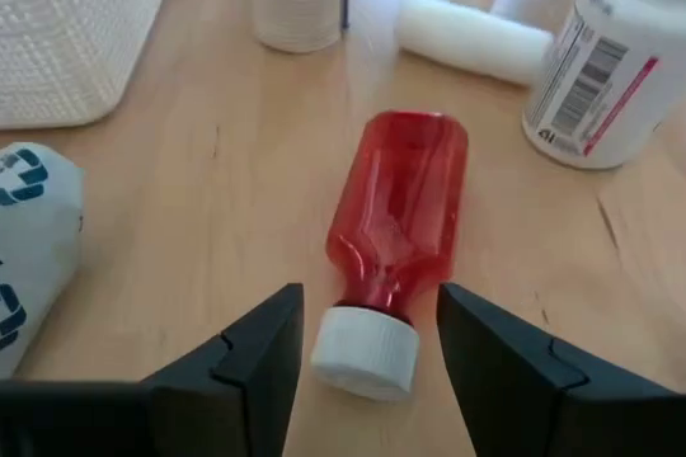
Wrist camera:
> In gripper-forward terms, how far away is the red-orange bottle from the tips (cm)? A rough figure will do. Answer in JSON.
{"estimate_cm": 3}
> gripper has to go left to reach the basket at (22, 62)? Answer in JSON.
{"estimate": true}
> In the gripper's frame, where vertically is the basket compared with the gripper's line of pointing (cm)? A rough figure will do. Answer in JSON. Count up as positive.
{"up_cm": 6}
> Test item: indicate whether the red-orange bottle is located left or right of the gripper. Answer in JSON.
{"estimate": "right"}
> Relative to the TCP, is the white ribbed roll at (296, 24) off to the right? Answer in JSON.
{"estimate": false}
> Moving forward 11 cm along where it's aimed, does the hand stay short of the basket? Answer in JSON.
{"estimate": false}
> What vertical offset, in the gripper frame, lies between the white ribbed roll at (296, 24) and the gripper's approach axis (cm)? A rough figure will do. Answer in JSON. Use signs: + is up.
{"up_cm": 9}
